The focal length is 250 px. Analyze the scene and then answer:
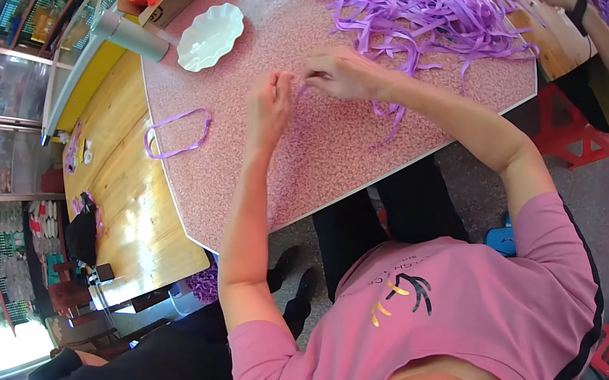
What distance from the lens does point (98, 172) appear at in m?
0.665

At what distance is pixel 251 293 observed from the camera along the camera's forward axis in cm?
33.2

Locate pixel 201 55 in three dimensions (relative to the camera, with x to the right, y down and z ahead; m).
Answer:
(-0.229, -0.306, 0.459)

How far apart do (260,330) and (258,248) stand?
130 mm

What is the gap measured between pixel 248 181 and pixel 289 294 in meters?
1.030

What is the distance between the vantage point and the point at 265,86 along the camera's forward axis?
33.2 centimetres

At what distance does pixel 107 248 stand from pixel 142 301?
2.315 feet

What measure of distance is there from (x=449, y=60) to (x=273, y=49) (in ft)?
1.097

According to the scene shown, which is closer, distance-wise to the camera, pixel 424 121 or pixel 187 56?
pixel 424 121

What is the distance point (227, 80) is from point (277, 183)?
0.244 metres

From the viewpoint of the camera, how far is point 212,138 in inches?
18.38

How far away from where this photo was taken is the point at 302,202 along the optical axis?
0.413m

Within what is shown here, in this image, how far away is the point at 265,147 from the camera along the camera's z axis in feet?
1.120

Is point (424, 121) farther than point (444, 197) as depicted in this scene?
No

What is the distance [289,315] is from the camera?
37.37 inches

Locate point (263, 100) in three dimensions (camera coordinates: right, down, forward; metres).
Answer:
(-0.058, -0.129, 0.333)

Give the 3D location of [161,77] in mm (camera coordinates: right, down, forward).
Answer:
(-374, -296, 515)

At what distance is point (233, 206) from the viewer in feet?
1.168

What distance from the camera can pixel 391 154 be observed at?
372mm

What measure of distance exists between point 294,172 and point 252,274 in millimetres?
182
